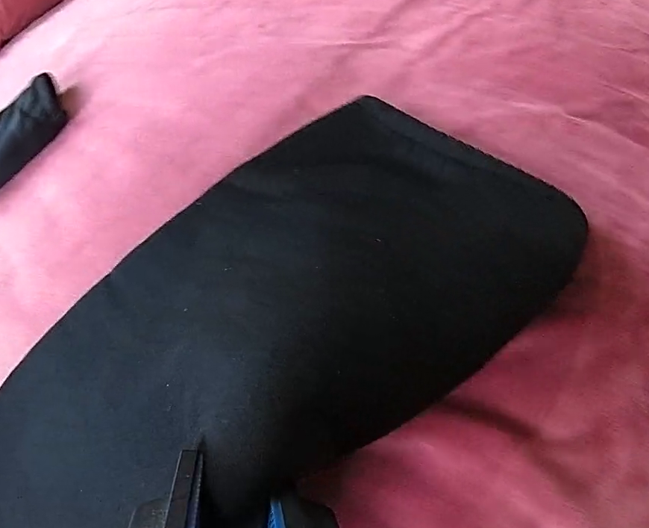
Input: Locate the bed and estimate the distance from the camera (centimeters). Return JSON.
Output: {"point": [458, 6], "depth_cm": 27.0}
Input: Quick one: depth of the point at (496,489) in centimeters? Return JSON.
Output: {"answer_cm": 12.0}
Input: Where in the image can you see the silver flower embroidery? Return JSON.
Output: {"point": null}
